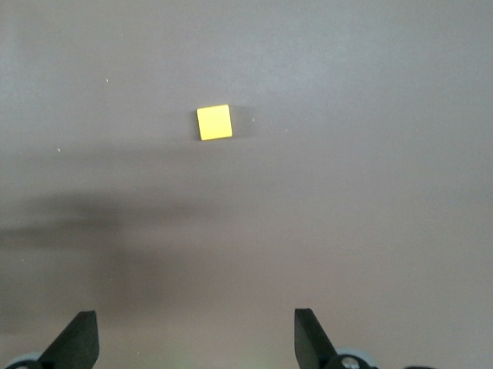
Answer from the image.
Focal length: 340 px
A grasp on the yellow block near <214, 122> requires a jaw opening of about 49mm.
